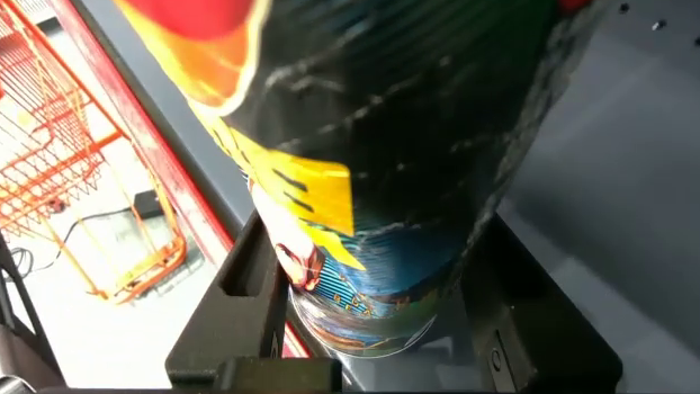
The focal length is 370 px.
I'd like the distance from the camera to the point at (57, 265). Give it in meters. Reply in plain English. By my estimate, the point at (57, 265) is 1.34 m from the camera.
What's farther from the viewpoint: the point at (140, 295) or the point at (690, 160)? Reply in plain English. Between the point at (690, 160) and the point at (140, 295), the one that lies farther from the camera is the point at (140, 295).
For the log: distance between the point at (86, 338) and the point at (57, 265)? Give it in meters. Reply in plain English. Measured point to point, the point at (86, 338) and the point at (57, 265) are 0.32 m apart.
